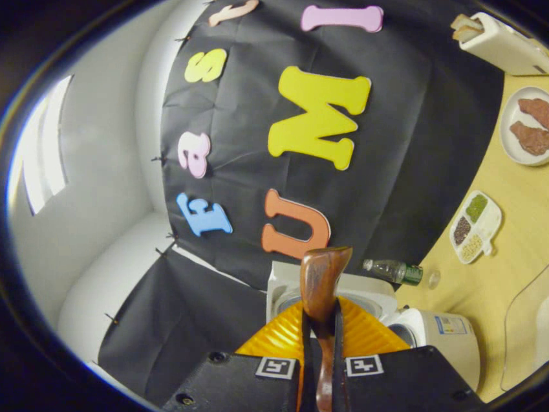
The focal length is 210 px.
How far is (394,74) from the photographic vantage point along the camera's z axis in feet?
1.366

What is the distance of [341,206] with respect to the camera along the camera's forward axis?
2.256ft

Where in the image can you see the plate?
[533,134]

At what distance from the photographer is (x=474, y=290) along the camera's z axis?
228mm

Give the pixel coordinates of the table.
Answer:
[521, 238]

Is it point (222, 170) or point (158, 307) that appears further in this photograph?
point (158, 307)

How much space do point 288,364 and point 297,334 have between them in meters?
0.030

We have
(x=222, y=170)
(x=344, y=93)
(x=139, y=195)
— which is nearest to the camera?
(x=344, y=93)

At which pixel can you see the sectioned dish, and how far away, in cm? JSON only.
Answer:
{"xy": [474, 227], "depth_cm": 29.8}

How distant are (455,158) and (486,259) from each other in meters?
0.387

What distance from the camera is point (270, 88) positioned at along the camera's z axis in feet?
2.041

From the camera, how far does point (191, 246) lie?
4.206 ft

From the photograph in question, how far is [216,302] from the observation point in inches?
40.06

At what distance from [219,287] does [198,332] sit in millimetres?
348

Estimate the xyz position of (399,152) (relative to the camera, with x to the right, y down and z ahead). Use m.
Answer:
(0.371, -0.192, 0.526)

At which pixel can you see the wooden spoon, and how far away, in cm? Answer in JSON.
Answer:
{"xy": [321, 290], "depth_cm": 10.6}

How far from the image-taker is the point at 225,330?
93.7 centimetres

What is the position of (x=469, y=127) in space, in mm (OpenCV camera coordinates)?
(559, -289, 369)

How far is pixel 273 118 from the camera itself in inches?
26.48

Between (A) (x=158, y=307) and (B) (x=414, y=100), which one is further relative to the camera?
(A) (x=158, y=307)

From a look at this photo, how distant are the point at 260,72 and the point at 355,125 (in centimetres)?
41.6

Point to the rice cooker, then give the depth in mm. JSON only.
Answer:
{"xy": [437, 332], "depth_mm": 165}
